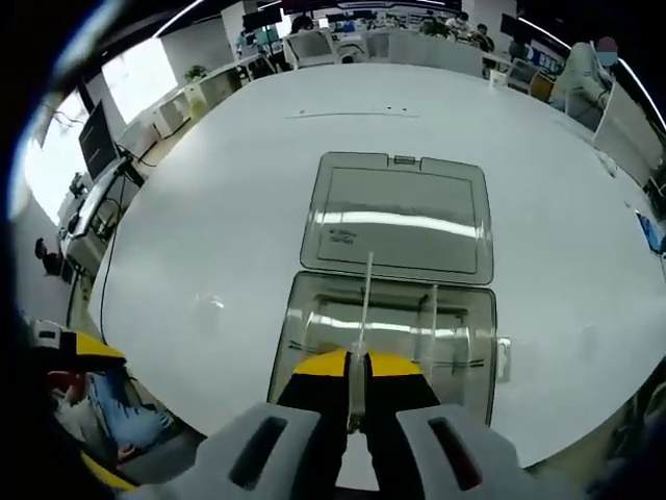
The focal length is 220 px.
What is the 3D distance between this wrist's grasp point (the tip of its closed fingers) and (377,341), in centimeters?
6.1

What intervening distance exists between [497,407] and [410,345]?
4.60 inches

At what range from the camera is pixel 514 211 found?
238mm

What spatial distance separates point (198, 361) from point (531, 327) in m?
0.36

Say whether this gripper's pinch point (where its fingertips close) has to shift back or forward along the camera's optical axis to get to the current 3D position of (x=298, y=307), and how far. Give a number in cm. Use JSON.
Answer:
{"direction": "forward", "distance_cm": 4.0}

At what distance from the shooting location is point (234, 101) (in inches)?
24.17

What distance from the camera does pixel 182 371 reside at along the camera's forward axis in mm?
172

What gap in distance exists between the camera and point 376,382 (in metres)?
0.07

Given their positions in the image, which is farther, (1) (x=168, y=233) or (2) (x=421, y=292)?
(1) (x=168, y=233)

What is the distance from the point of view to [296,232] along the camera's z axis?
250mm

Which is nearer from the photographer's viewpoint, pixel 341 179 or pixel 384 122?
pixel 341 179

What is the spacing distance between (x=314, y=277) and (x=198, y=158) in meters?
0.47

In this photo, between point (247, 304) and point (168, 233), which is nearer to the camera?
point (247, 304)

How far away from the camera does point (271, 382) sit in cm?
13.2

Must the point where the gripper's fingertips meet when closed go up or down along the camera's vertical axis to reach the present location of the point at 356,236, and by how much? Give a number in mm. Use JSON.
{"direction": "up", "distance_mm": 69}

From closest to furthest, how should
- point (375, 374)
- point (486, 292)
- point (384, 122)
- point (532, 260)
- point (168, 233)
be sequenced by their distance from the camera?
point (375, 374), point (486, 292), point (532, 260), point (168, 233), point (384, 122)

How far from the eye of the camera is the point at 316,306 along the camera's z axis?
202 mm

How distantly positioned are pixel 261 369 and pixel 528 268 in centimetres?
31.1

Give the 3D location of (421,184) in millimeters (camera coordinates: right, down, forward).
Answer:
(67, -63, 189)

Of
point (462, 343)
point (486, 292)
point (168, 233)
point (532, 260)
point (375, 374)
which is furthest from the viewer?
point (168, 233)

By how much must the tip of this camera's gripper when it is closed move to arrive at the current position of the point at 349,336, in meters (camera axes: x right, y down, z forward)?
(-0.012, 0.019, 0.058)

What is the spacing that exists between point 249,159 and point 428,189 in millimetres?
324

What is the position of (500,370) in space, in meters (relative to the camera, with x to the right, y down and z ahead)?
(0.112, 0.087, 0.117)

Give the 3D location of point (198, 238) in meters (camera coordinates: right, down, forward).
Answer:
(-0.223, -0.023, 0.266)

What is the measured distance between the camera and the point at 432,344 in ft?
0.57

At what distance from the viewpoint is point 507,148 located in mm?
316

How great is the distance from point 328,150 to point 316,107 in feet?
0.70
